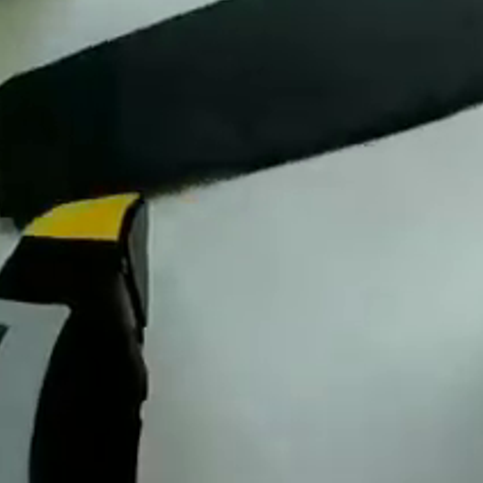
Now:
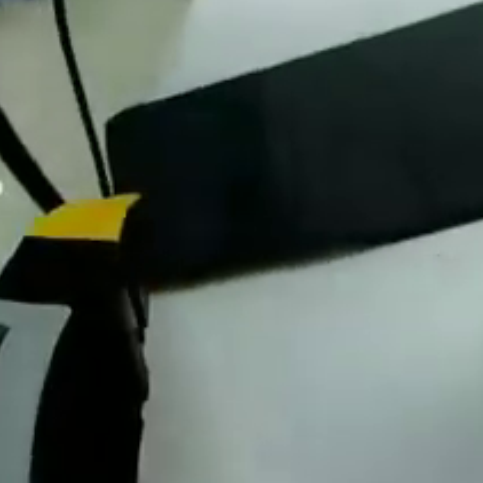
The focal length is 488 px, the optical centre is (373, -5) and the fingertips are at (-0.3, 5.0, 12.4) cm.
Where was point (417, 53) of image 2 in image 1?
[276, 9]
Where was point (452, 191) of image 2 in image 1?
[296, 133]
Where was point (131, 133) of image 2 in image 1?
[11, 98]
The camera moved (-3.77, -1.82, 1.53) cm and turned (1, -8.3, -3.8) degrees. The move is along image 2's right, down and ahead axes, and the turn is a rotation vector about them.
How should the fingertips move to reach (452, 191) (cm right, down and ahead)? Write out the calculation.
Match in image 1: (296, 133)
Lens distortion: too large to triangulate
Depth by eye ≈ 16.8 cm
Right of the camera ≈ 2.9 cm
Down from the camera ≈ 7.2 cm
Offset = (right, down, depth) - fingertips = (2.9, 7.2, 16.8) - (-0.3, 5.0, 12.4) = (3.2, 2.2, 4.4) cm
Between the fingers? no
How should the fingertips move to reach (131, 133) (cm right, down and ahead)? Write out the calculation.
Match in image 1: (11, 98)
Lens distortion: large, but it mostly cancels out here
Without the rotation = (11, 98) rotated by (-1, 8.3, 3.8) degrees = (104, 77)
Shift in y = 77 - 133 = -56 px
Pixels from centre = 77 - (-5) = 82 px
Depth = (focal length × move down - pixels from centre × move ahead) / shift = (488 × (-1.82) - 82 × 1.53) / (-56) = (-888.16 - 125.46) / (-56) = -1013.62 / (-56) = 18.1 cm
Right of the camera ≈ -10.2 cm
Down from the camera ≈ 5.8 cm
Offset = (right, down, depth) - fingertips = (-10.2, 5.8, 18.1) - (-0.3, 5.0, 12.4) = (-9.9, 0.8, 5.7) cm
Between the fingers? no
